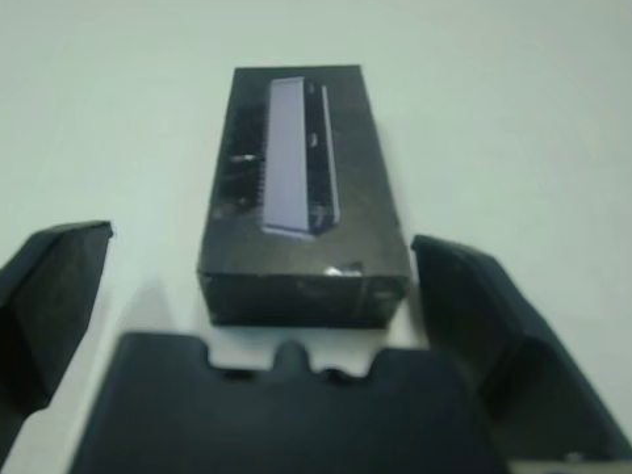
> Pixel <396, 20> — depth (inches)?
about 11.2 in
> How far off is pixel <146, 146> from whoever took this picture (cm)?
about 18.2 cm
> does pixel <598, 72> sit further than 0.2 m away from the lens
yes
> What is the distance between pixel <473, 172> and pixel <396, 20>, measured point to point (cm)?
about 16.1 cm
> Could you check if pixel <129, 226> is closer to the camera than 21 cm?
yes
